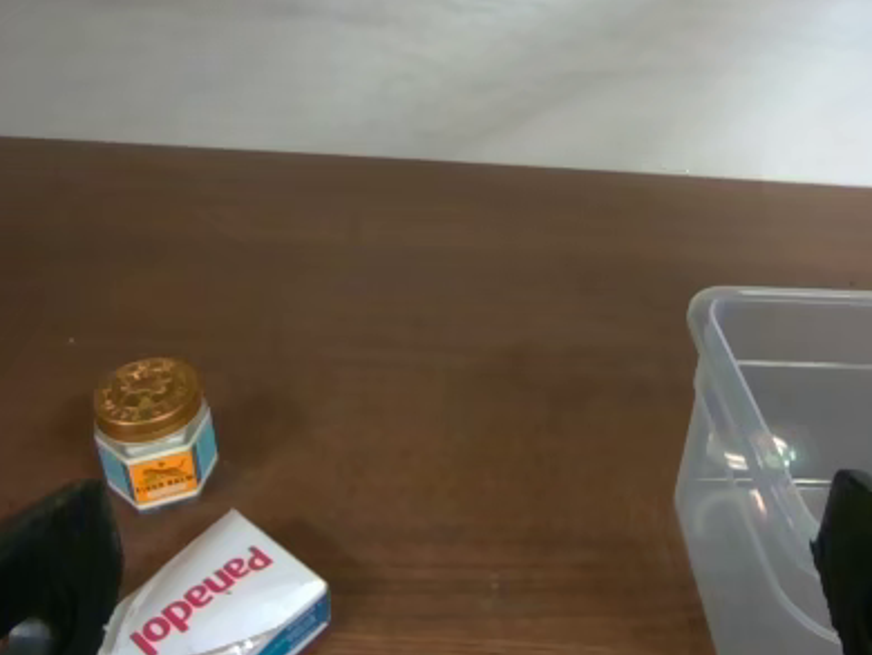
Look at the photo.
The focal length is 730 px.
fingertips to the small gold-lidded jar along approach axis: 5.8 inches
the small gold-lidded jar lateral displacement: 4.8 inches to the left
